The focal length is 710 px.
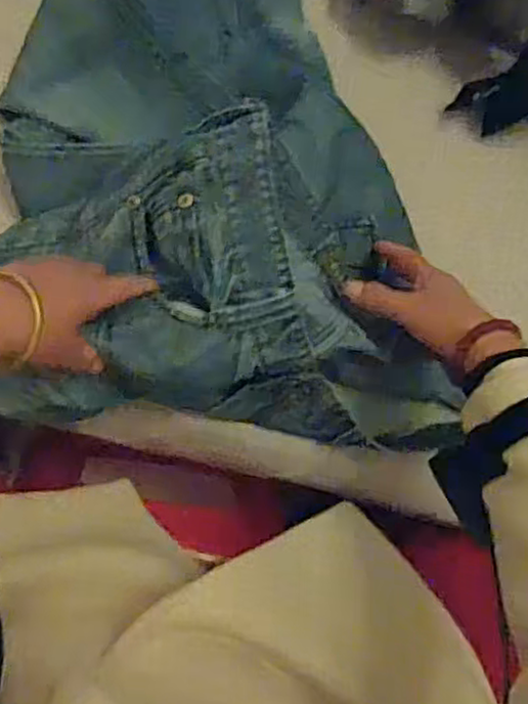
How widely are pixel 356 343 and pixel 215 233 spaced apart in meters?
0.141

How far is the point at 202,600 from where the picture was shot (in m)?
0.475

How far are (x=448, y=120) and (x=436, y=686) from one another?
1.559 ft

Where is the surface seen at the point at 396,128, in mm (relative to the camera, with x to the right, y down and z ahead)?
(124, -212, 670)

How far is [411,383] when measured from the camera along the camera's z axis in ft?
2.022

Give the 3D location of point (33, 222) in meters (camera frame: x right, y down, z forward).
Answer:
(-0.185, -0.104, 0.553)

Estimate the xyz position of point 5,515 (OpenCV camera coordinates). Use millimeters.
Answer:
(-200, 125, 547)

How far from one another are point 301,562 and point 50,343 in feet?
0.805

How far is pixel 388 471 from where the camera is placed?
645 mm

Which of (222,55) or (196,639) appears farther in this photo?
(222,55)

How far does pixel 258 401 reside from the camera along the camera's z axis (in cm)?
59.3

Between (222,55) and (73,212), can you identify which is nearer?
(73,212)

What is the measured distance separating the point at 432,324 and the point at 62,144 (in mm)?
319

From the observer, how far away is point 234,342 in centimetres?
52.7

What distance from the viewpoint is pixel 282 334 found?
0.532m

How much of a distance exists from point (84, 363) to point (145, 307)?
6.1 centimetres

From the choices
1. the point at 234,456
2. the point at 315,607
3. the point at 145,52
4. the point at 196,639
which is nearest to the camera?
the point at 196,639

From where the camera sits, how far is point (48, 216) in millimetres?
551

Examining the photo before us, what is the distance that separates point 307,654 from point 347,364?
0.216 meters

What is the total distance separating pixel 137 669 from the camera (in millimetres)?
428

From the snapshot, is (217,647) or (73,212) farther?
(73,212)

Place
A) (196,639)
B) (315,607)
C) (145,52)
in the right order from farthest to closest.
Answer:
(145,52), (315,607), (196,639)

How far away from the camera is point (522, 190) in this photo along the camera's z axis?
676 mm
